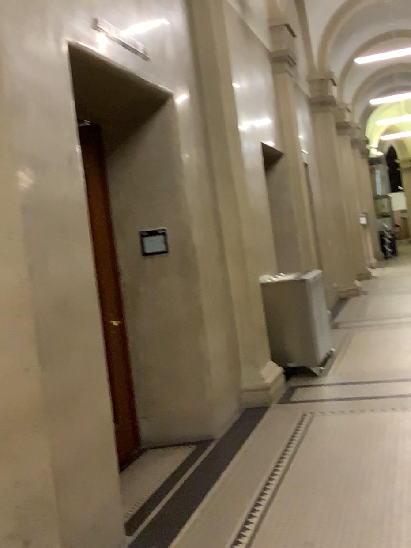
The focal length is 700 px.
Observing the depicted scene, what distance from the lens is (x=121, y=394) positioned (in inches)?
179

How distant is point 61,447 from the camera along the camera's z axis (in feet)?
10.8

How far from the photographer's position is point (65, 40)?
3771mm

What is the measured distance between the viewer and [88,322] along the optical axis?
138 inches

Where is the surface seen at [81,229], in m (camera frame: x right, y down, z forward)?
(-0.65, -0.23, 3.68)

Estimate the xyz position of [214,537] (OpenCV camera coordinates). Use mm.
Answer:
(44, 1330, 3694)

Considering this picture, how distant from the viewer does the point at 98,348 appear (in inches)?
138

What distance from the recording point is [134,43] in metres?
4.57

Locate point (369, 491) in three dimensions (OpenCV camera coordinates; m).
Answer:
(0.90, 1.18, 3.97)

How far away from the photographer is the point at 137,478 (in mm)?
4523

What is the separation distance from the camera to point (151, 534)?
151 inches

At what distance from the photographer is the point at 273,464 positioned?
457 centimetres
